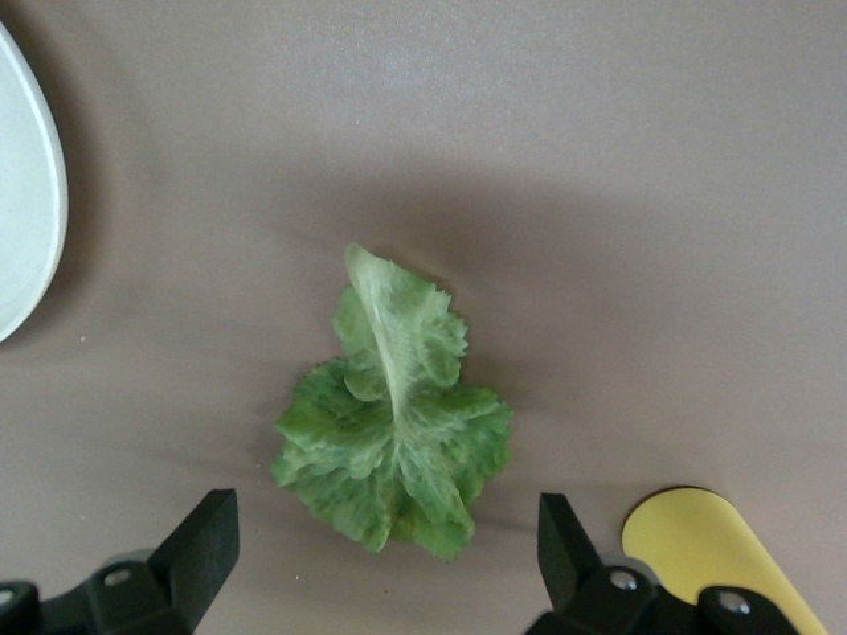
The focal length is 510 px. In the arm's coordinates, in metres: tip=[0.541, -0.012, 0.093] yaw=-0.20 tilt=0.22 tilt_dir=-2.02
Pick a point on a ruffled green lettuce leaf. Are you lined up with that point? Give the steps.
Ruffled green lettuce leaf: pixel (393, 429)
Going straight down, the gripper lands at: (410, 391)
Error right in the image ~ -0.009 m
Error up in the image ~ -0.021 m
Image right, in the arm's axes = (cos(yaw), sin(yaw)) = (cos(-0.20), sin(-0.20)) = (0.980, -0.199)
Image up, in the arm's axes = (-sin(yaw), cos(yaw)) = (0.199, 0.980)
Move = error right * image right + error up * image up = -0.009 * (0.980, -0.199) + (-0.021) * (0.199, 0.980) = (-0.013, -0.019) m
Target = tip + move = (0.541, -0.012) + (-0.013, -0.019) = (0.528, -0.031) m
Length of the move = sqrt((-0.013)**2 + (-0.019)**2) = 0.023 m
Lined up (within 0.02 m)? 0.023 >= 0.02, so no
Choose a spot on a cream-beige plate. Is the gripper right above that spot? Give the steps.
Cream-beige plate: pixel (20, 199)
Going straight down, the gripper lands at: (410, 391)
Error right in the image ~ -0.176 m
Error up in the image ~ 0.089 m
Image right, in the arm's axes = (cos(yaw), sin(yaw)) = (cos(-0.20), sin(-0.20)) = (0.980, -0.199)
Image up, in the arm's axes = (-sin(yaw), cos(yaw)) = (0.199, 0.980)
Move = error right * image right + error up * image up = -0.176 * (0.980, -0.199) + 0.089 * (0.199, 0.980) = (-0.155, 0.122) m
Target = tip + move = (0.541, -0.012) + (-0.155, 0.122) = (0.386, 0.110) m
Length of the move = sqrt((-0.155)**2 + 0.122**2) = 0.197 m
Lined up (within 0.02 m)? 0.197 >= 0.02, so no
